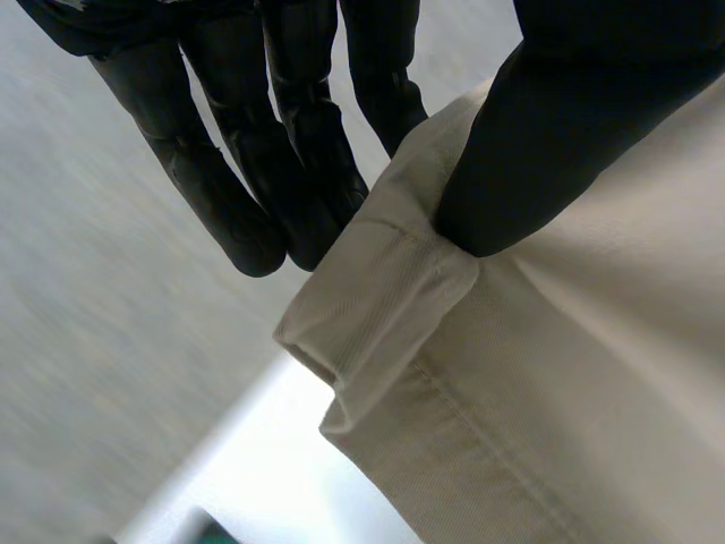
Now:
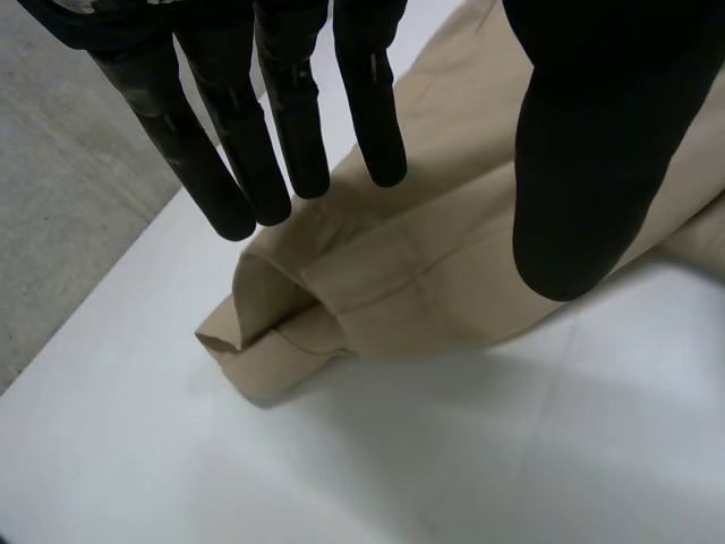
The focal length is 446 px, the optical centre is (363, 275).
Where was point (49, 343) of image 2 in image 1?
[258, 394]
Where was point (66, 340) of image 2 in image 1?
[275, 396]
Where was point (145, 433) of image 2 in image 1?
[378, 511]
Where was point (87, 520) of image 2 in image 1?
out of view
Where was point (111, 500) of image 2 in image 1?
out of view
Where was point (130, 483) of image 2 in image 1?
out of view
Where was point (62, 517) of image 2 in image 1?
out of view
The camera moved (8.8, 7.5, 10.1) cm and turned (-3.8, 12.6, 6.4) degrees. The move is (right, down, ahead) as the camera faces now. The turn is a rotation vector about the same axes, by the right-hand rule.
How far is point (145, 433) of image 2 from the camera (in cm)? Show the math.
In image 1: (378, 511)
Lens distortion: small
Corrected for the turn = (378, 511) rotated by (3.8, -12.6, -6.4) degrees = (305, 479)
Shift in x = 305 - 145 = 160 px
Pixels from centre = 305 - 363 = -58 px
Depth = (focal length * move right - pixels from centre * move ahead) / shift = (446 * 8.8 - (-58) * 10.1) / 160 = (3924.8 - (-585.8)) / 160 = 4510.6 / 160 = 28.2 cm
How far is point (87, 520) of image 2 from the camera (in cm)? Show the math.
In image 1: out of view, so can't triangulate
Estimated depth ≈ 25.2 cm
